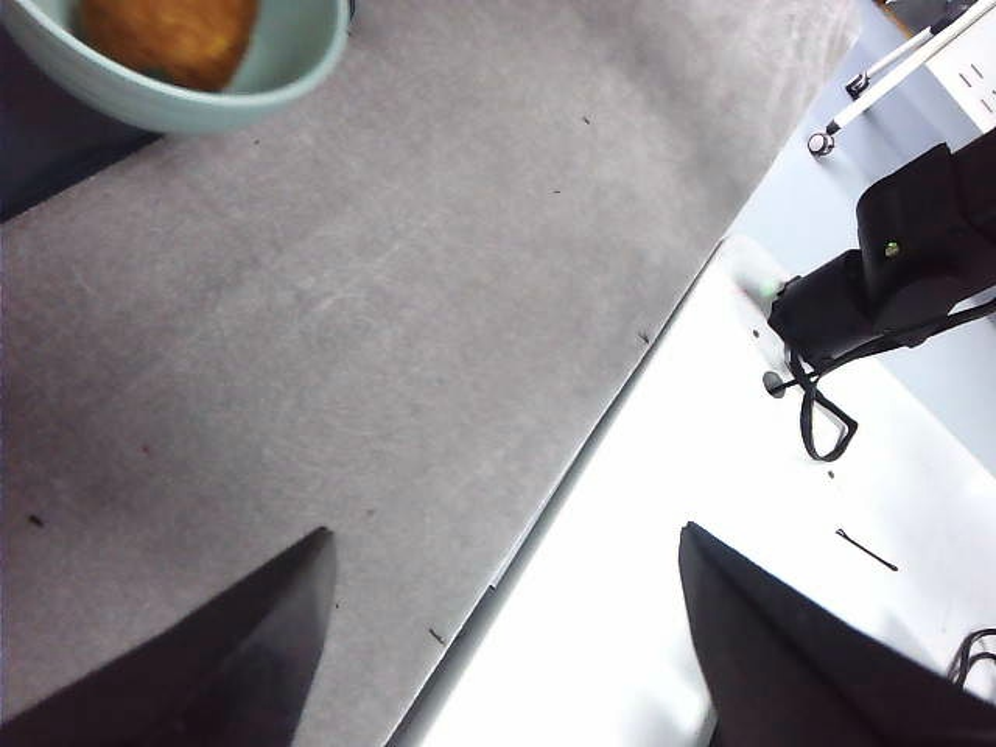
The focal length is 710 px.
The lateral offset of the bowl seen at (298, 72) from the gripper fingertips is 3.4in left.
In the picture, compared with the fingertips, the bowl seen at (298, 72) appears higher.
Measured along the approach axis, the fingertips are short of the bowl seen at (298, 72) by 8.2in.
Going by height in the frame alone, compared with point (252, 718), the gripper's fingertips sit higher.
